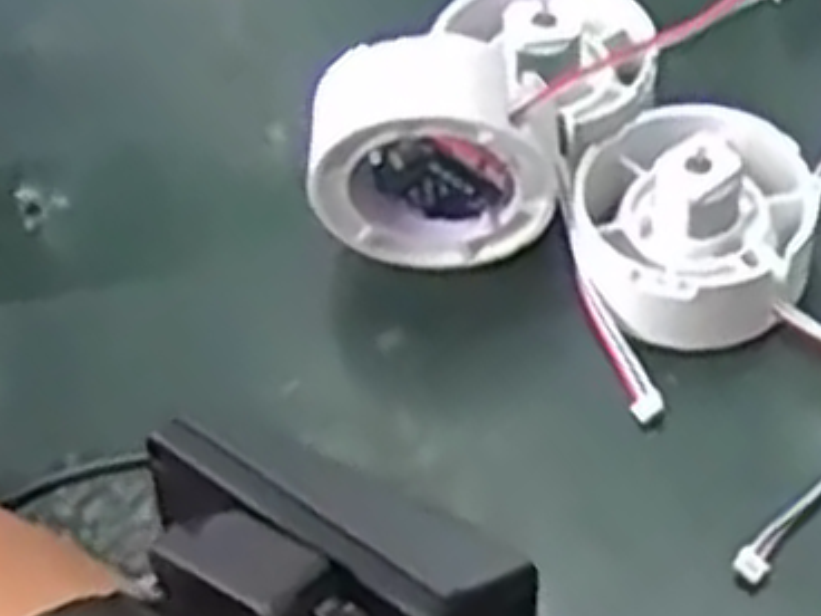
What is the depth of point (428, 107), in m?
0.366
